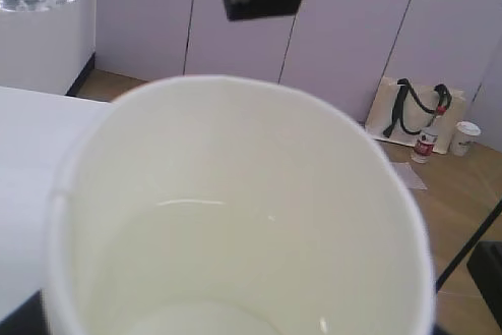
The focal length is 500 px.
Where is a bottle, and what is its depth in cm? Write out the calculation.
Location: (427, 140)
Edge pixels: (416, 161), (443, 107)
Size in the image = √((443 - 416)² + (161 - 107)²) = 60 px
Actual size ≈ 23.6 cm
Distance from the camera = focal length × actual size / size in the image = 500 × 23.6 / 60 = 196.7 cm
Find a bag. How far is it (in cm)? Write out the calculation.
Location: (401, 109)
Edge pixels: (373, 103), (456, 122)
Size in the image = √((456 - 373)² + (122 - 103)²) = 85 px
Actual size ≈ 33.2 cm
Distance from the camera = focal length × actual size / size in the image = 500 × 33.2 / 85 = 195.3 cm
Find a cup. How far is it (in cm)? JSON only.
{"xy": [467, 131], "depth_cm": 201.0}
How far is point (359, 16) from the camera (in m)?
1.899
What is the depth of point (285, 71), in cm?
204.3
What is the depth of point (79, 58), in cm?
185.9
